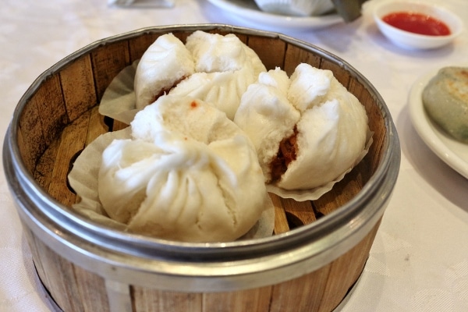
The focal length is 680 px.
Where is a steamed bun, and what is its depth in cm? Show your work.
Pixel: (182, 175)
Edge pixels: (103, 159), (267, 193)
Size in pixels = √((267 - 103)² + (193 - 159)²) = 167 px
True size ≈ 6.8 cm
Distance = focal length · true size / size in pixels = 680 · 6.8 / 167 = 27.7 cm
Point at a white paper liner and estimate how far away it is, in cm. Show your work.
Pixel: (91, 196)
Edge pixels: (69, 172), (272, 227)
Size in pixels = √((272 - 69)² + (227 - 172)²) = 210 px
True size ≈ 9.3 cm
Distance = focal length · true size / size in pixels = 680 · 9.3 / 210 = 30.1 cm
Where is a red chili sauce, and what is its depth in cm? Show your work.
Pixel: (417, 23)
Edge pixels: (384, 16), (449, 30)
Size in pixels = √((449 - 384)² + (30 - 16)²) = 66 px
True size ≈ 4.8 cm
Distance = focal length · true size / size in pixels = 680 · 4.8 / 66 = 49.5 cm
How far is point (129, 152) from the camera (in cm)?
27.8
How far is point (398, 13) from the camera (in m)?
0.493
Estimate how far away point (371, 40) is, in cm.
48.3
